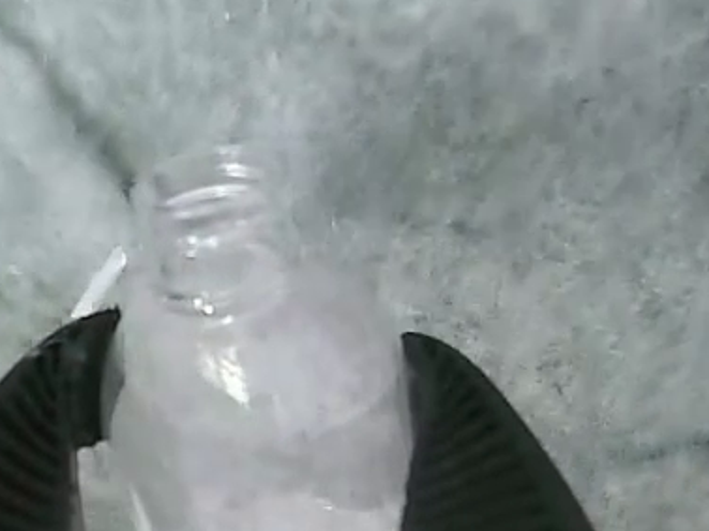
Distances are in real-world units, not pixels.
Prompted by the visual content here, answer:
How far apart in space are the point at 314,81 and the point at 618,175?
6.6cm

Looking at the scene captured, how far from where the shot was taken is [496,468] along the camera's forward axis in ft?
0.341

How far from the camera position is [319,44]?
0.161 metres

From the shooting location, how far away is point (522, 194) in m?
0.179

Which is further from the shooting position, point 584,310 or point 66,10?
point 584,310

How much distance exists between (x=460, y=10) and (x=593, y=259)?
2.44 inches

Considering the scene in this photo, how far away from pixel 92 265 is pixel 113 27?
51 millimetres

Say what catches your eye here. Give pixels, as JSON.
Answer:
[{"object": "uncapped bottle", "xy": [212, 242]}]

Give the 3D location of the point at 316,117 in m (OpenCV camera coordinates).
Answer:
(-0.008, -0.030, 0.168)

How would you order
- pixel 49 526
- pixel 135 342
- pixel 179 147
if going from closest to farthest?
1. pixel 49 526
2. pixel 135 342
3. pixel 179 147

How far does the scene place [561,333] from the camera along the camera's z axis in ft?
0.636

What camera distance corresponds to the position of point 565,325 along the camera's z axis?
0.634 ft

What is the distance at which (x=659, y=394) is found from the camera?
20.3 cm

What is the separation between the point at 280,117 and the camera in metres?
0.167

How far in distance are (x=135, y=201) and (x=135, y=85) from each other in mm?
25

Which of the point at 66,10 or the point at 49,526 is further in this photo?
the point at 66,10

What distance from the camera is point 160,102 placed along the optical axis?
0.163 m

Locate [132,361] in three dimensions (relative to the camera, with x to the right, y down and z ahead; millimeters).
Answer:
(-34, 15, 129)
